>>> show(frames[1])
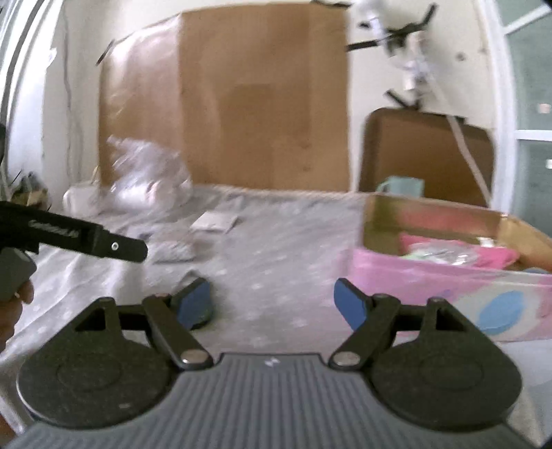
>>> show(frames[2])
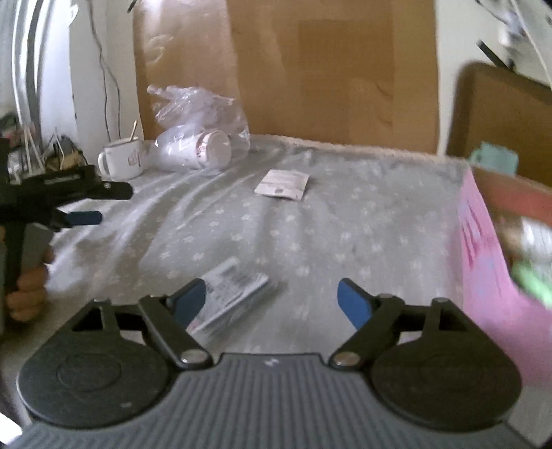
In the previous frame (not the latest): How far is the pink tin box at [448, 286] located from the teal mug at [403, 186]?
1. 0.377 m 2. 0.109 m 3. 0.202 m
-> 1
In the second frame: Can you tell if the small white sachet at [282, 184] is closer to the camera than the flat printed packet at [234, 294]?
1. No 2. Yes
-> 1
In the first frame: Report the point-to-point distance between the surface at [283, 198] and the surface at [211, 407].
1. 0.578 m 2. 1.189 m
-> 1
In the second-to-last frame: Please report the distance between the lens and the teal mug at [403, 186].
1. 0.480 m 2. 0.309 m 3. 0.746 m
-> 1
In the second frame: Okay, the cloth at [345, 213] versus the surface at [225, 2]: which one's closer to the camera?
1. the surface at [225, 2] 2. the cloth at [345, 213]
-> 2
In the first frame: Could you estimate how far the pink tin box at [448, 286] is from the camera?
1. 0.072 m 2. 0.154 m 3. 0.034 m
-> 2
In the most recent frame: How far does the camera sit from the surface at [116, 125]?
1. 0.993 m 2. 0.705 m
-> 2
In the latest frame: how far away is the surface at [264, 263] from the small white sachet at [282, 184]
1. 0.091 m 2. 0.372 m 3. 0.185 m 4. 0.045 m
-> 3
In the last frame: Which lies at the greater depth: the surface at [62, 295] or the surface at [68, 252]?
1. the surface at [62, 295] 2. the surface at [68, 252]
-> 2
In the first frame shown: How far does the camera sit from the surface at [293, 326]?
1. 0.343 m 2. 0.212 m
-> 2
